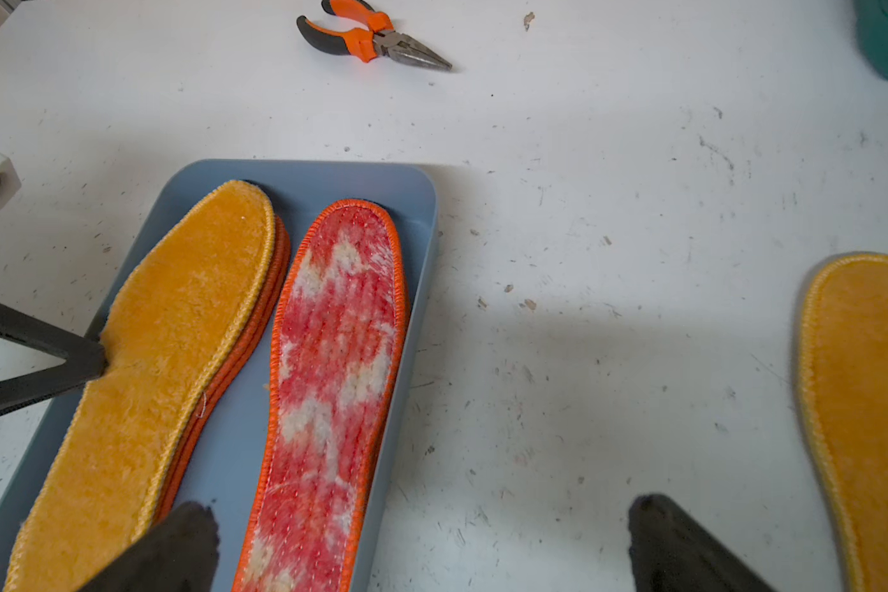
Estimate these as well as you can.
Q1. Which of the gripper's sides, right or left, faces away from the red-speckled insole seen at (335, 360) from the wrist camera's view? Answer in JSON.
A1. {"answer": "right"}

Q2. Does a push to the left in the image carry the red-speckled insole seen at (335, 360) toward or away from the orange-yellow insole seen at (178, 340)? Answer in JSON.
A2. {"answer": "toward"}

Q3. To centre the storage box seen at (225, 465), which direction would be counterproductive to pan, left or right? Answer in JSON.
A3. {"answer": "right"}

